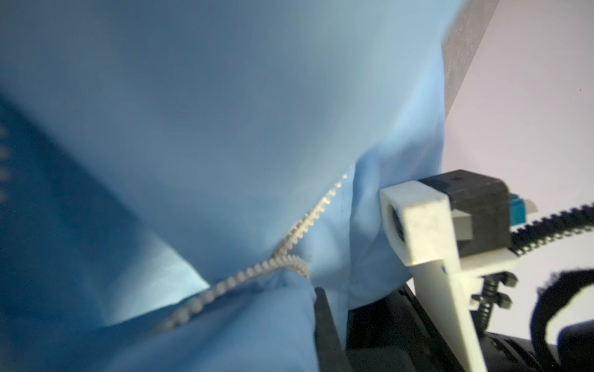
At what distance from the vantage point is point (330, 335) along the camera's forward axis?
0.227 feet

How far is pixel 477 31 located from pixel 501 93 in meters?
0.150

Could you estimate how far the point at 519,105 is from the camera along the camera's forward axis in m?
0.445

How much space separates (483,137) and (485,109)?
5.9 cm

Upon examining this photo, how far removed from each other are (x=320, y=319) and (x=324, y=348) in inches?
0.43

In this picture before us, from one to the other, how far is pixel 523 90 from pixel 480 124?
0.094m

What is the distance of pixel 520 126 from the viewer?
0.445 m

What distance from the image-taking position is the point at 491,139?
0.467 metres

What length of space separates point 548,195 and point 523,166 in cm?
6.7

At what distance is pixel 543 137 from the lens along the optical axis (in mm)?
429

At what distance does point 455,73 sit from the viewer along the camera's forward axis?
1.250ft

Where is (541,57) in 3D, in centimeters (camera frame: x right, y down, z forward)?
(49.5, -24.2, 42.9)

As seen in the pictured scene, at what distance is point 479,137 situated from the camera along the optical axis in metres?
0.475

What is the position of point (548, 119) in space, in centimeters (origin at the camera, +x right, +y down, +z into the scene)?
(50.5, -12.2, 42.6)

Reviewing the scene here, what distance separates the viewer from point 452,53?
0.319 meters

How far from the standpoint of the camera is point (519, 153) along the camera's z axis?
0.446 m

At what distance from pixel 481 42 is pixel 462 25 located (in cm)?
24.7

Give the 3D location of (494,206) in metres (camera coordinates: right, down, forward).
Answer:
(0.082, 0.009, 0.088)
